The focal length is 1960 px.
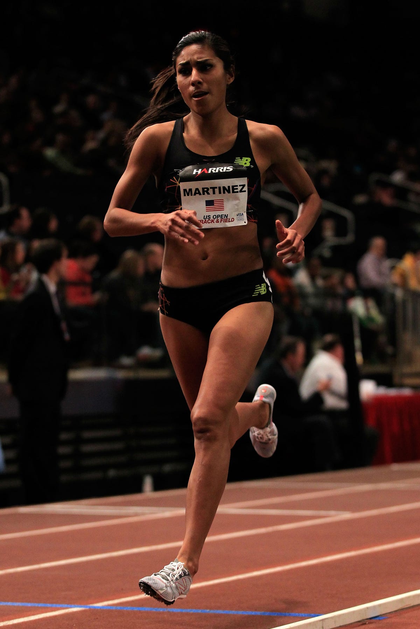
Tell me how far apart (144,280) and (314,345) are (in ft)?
13.9

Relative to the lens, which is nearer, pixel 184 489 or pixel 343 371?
pixel 184 489

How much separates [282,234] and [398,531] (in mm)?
4890

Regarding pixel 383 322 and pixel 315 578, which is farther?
pixel 383 322

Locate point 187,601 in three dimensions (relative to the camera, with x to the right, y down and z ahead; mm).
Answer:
(-90, 1125, 7660)

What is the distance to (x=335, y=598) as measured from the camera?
7.62 meters

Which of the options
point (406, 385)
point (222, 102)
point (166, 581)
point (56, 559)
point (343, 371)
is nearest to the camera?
point (166, 581)

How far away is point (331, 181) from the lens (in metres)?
35.0

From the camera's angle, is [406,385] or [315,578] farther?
[406,385]

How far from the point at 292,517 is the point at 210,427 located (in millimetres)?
6503

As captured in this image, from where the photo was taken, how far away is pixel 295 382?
62.5 ft

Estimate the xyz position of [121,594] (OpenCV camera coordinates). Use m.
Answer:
(-0.36, 1.14, 7.97)

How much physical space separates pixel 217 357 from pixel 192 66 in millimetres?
1108

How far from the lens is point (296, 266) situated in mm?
25344

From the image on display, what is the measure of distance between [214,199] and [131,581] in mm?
2135

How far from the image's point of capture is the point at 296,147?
3881cm

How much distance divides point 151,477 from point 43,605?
11.0 meters

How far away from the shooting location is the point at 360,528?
1195 centimetres

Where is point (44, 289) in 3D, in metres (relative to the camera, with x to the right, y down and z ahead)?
(-1.27, -0.19, 15.05)

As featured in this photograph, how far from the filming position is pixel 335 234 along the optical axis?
31.5 m

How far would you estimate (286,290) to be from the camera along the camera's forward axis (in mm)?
21719

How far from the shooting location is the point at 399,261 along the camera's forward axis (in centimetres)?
3156

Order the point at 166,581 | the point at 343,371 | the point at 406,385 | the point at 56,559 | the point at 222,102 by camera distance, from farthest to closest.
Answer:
1. the point at 406,385
2. the point at 343,371
3. the point at 56,559
4. the point at 222,102
5. the point at 166,581
